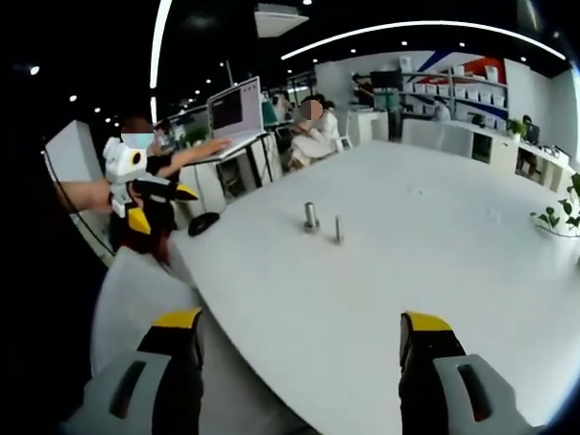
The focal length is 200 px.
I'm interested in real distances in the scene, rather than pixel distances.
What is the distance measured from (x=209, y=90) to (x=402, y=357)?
541.1 cm

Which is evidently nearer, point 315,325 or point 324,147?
point 315,325

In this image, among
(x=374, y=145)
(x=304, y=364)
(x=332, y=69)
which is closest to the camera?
(x=304, y=364)

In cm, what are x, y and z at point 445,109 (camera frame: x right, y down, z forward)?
(301.1, -216.5, 271.6)

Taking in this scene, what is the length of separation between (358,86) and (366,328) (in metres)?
4.72

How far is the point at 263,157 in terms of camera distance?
2.12m

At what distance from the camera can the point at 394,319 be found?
0.23 m

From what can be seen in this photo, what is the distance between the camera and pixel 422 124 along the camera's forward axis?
885mm

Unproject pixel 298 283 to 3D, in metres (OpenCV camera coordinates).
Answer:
(0.013, 0.110, 0.328)

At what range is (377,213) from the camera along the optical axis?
0.46 m

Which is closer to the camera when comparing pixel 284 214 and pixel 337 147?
pixel 284 214

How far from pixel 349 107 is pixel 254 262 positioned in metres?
4.77

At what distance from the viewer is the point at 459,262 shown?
27.5cm

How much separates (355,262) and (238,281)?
0.706ft

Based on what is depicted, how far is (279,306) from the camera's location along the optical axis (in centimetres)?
29.4

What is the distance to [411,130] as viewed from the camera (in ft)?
3.11

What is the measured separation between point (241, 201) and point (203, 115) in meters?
4.54

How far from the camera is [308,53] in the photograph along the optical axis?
3909 mm

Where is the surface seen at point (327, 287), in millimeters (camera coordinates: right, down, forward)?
(60, 112, 308)

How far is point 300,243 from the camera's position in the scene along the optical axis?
419mm

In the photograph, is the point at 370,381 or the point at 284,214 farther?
the point at 284,214

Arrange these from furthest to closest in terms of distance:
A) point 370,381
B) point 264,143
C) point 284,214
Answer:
point 264,143
point 284,214
point 370,381

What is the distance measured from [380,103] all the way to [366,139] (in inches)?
36.24
